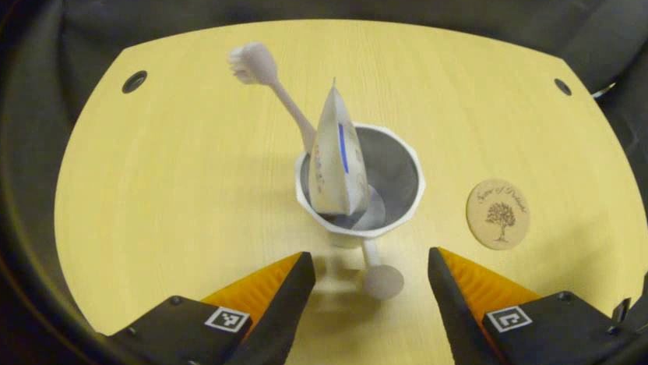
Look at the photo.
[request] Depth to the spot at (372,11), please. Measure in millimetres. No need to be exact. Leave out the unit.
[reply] 383
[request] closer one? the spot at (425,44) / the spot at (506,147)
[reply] spot at (506,147)
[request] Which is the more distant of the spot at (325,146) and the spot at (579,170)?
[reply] spot at (579,170)
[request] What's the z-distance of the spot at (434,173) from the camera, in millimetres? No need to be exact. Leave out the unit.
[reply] 275
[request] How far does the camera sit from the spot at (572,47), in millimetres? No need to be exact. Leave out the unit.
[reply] 327
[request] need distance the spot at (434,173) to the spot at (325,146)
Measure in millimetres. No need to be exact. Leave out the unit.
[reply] 222
